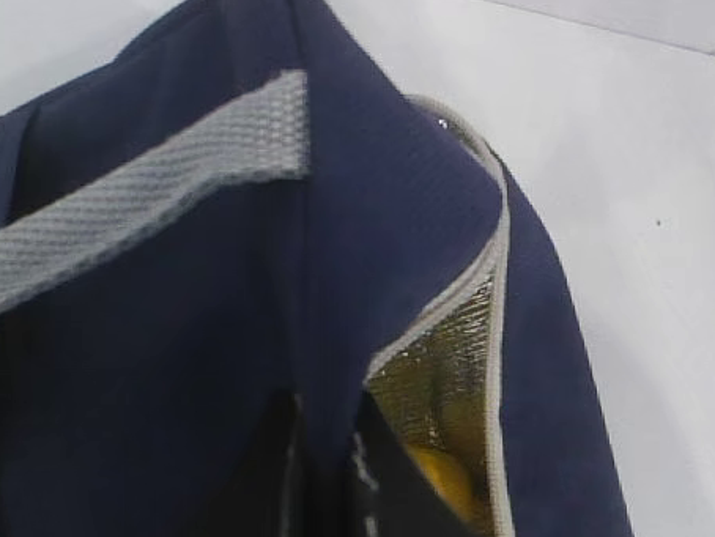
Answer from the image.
**Distance of pixel (537, 188) from the lens? [m] Just the number.**
0.545

**Out of pixel (659, 207) and pixel (424, 95), which one is the farther away?**
pixel (659, 207)

**farther from camera: pixel (501, 128) than pixel (709, 150)?**
no

**Pixel (709, 150) is how far from pixel (424, 95)? [m] Just the number.**
0.314

**i need the depth for pixel (646, 221)
[m] Just the number.**
0.602

